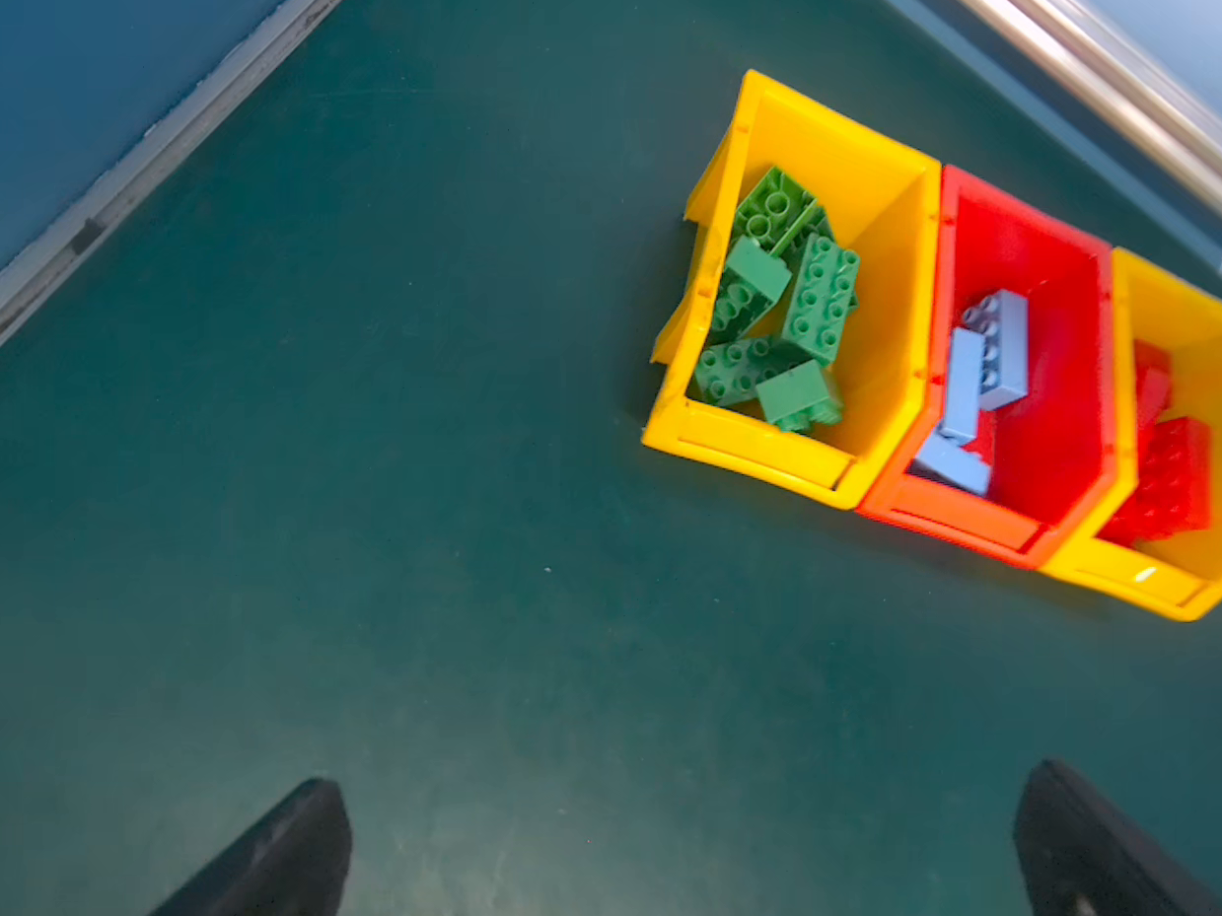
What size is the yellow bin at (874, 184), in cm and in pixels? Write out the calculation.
Physical size ≈ 18.1 cm
Edges: (749, 475), (862, 126)
Size in pixels = √((862 − 749)² + (475 − 126)²) = 367 px
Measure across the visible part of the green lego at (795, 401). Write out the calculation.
Physical size ≈ 3.7 cm
Edges: (763, 414), (835, 387)
Size in pixels = √((835 − 763)² + (414 − 387)²) = 77 px
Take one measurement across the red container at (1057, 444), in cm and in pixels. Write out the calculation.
Physical size ≈ 18.2 cm
Edges: (982, 551), (1065, 224)
Size in pixels = √((1065 − 982)² + (551 − 224)²) = 337 px
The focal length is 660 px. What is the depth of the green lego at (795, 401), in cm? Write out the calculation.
Distance from the camera = focal length × physical size ÷ size in pixels = 660 × 3.7 ÷ 77 = 31.7 cm
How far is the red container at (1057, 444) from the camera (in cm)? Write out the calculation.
Distance from the camera = focal length × physical size ÷ size in pixels = 660 × 18.2 ÷ 337 = 35.6 cm
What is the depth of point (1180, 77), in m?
0.472
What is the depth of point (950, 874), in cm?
34.0
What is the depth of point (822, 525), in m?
0.367
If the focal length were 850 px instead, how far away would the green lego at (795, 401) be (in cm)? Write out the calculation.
Distance from the camera = focal length × physical size ÷ size in pixels = 850 × 3.7 ÷ 77 = 40.8 cm
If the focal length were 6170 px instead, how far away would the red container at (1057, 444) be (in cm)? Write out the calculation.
Distance from the camera = focal length × physical size ÷ size in pixels = 6170 × 18.2 ÷ 337 = 333.2 cm
